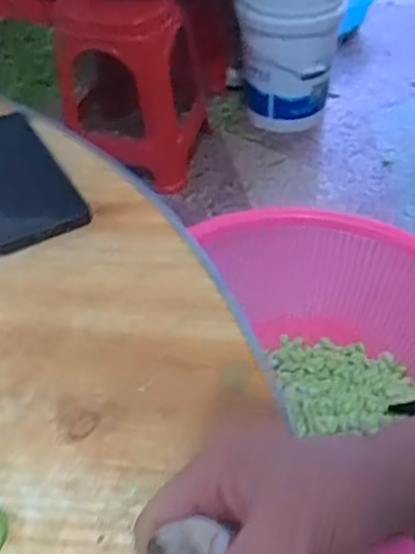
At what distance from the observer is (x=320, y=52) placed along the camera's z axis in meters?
1.89

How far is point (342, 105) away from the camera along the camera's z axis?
2057 millimetres

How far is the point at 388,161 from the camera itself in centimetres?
187.2

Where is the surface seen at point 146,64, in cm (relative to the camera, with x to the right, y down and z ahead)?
(-14.8, -52.0, 147.2)

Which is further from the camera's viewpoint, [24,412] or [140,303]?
[140,303]

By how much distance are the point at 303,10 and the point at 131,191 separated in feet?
4.95

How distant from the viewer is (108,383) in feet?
1.13

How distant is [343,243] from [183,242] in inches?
10.36

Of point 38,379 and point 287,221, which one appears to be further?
point 287,221

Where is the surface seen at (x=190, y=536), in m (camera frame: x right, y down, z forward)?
(-0.007, 0.098, 0.215)

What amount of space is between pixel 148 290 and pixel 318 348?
35.8cm

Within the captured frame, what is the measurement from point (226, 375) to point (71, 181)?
0.21m

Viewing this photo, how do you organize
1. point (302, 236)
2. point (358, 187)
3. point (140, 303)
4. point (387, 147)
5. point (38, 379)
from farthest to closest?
point (387, 147)
point (358, 187)
point (302, 236)
point (140, 303)
point (38, 379)

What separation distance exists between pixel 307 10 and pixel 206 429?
5.605 ft

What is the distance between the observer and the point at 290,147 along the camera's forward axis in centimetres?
196.7

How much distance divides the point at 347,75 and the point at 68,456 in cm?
226.5

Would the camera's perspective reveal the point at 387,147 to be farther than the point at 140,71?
Yes

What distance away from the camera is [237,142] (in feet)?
6.40

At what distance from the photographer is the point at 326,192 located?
180.1 centimetres

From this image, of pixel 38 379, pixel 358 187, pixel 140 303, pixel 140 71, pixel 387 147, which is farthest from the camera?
pixel 387 147

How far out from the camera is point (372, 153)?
1.88 m

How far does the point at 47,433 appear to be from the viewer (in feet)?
1.07

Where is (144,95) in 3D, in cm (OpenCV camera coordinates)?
(-16.3, -47.6, 157.1)
